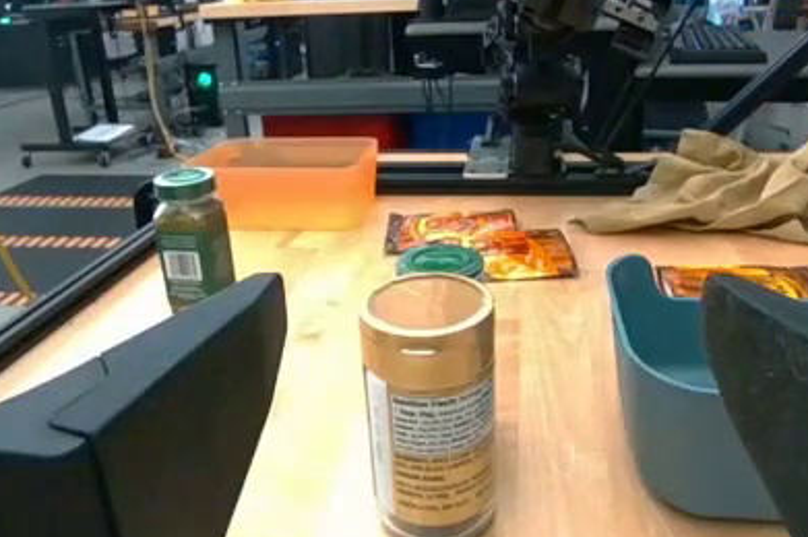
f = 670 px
> To slide the green-lidded jar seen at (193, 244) toward the centre of the photo, which side of it should you push on, left or right?
Left.
> From the camera's view, which way should the gripper move to reach the dark green lid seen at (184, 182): left or right?
Left.
> Which half of the photo would you search to find the dark green lid, left or right?
Left.
